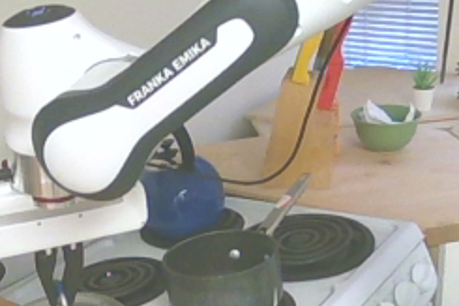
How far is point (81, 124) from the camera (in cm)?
60.8
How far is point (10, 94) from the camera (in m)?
0.71
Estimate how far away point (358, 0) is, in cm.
58.8
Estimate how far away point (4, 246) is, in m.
0.79
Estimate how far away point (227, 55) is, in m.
0.57
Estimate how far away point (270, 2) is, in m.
0.56
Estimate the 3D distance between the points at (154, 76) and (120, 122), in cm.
4.8
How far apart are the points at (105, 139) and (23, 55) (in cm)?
14.1
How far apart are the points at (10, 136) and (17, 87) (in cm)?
6.1
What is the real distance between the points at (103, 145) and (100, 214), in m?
0.22
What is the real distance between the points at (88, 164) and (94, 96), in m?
0.06
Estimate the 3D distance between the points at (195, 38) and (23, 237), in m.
0.33
